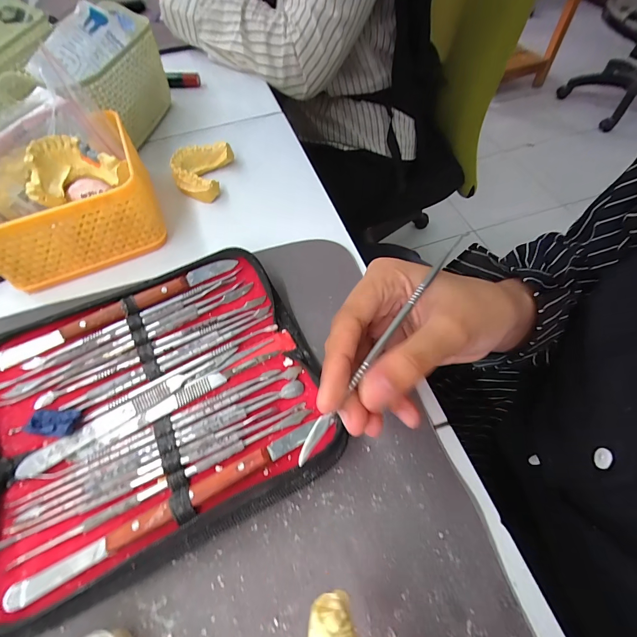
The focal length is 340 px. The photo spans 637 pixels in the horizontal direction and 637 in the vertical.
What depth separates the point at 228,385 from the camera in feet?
0.73

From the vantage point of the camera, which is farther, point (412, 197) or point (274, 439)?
point (412, 197)

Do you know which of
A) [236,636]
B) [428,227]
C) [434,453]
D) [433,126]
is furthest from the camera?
[428,227]

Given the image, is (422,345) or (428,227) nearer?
(422,345)

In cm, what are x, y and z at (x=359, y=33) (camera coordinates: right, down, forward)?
(5.9, -41.0, 49.4)

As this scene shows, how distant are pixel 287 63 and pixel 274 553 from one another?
52.5 cm

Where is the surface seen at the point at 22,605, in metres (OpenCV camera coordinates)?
(-0.135, 0.131, 0.156)

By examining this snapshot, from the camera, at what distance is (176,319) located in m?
0.24

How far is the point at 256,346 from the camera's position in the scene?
0.24 metres

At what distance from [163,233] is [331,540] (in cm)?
26.9

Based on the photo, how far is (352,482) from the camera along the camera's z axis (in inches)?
7.66

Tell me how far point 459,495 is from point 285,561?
0.10 metres

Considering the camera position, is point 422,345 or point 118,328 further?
point 118,328

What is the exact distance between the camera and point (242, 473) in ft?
0.60

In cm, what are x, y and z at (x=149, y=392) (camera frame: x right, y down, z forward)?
(-10.9, 4.7, 22.0)

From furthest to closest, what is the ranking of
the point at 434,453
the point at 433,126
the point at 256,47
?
the point at 433,126 → the point at 256,47 → the point at 434,453

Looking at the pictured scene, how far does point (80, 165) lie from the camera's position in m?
0.28

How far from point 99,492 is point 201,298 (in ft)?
0.43

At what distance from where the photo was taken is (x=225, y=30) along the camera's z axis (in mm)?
450

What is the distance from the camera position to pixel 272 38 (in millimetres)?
433

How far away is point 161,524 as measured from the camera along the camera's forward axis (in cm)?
17.1

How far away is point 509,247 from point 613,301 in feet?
4.50

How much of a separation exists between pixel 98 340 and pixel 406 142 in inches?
26.74
